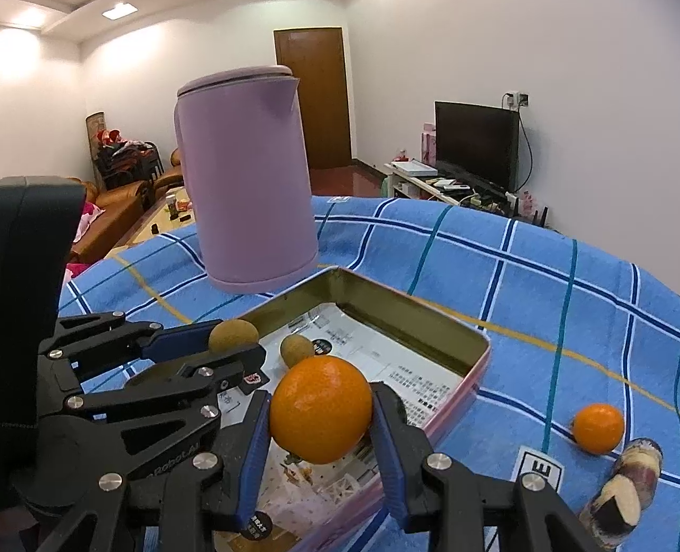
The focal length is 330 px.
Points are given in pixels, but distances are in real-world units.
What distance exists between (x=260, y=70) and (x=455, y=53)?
2200 mm

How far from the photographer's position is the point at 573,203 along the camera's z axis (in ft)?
3.95

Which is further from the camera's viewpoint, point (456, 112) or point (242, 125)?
point (456, 112)

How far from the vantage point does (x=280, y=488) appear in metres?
0.15

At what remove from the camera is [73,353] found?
0.366 feet

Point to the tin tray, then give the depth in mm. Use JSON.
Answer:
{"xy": [447, 321], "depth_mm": 212}

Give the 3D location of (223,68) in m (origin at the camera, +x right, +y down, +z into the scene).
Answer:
(-1.391, -2.699, 3.313)

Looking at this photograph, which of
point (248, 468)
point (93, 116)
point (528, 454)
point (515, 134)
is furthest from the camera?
point (93, 116)

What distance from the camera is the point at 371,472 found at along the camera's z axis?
160 millimetres

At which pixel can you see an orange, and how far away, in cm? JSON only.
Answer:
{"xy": [322, 408], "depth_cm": 9.7}

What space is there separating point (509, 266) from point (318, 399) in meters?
0.27

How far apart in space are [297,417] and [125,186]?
380.0 centimetres

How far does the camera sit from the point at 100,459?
6.7 centimetres

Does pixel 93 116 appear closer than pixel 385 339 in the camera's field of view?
No

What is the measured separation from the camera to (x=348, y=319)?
28.2cm

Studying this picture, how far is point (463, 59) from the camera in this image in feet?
5.52

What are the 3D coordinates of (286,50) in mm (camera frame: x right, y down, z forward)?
(-619, -2922, 3385)

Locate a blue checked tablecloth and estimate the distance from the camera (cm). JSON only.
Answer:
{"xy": [578, 321], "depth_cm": 24.2}

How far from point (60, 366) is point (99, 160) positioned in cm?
426.4

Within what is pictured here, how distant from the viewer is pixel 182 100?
0.827 feet
